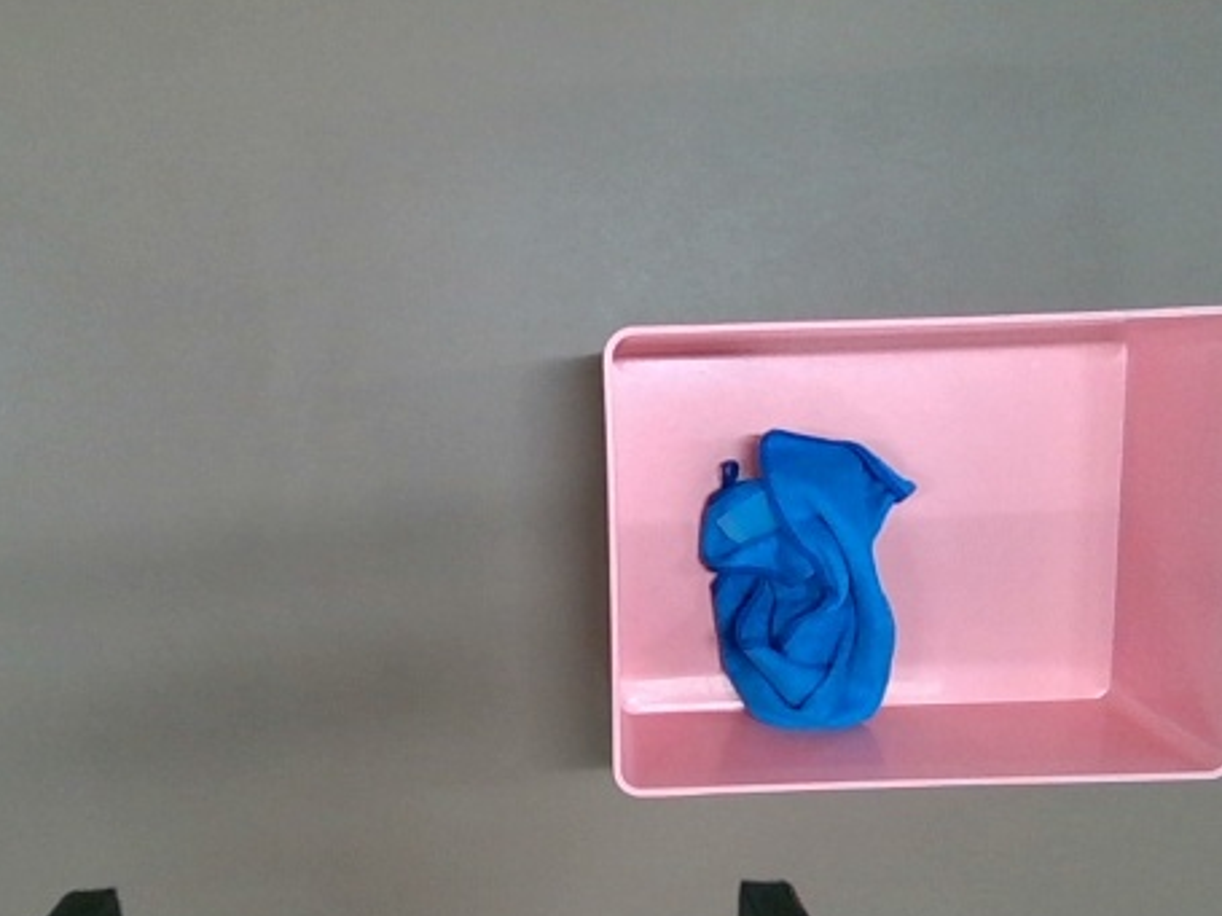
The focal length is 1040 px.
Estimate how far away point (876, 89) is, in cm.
57.4
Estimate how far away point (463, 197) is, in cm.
59.0
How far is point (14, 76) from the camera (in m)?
0.587
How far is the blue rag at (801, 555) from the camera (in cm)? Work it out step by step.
Real size ≈ 16.7 cm
Edge pixels: (780, 723), (816, 438)
Size in pixels = √((816 - 780)² + (723 - 438)²) = 287 px
Distance = focal length · real size / size in pixels = 1040 · 16.7 / 287 = 60.5 cm
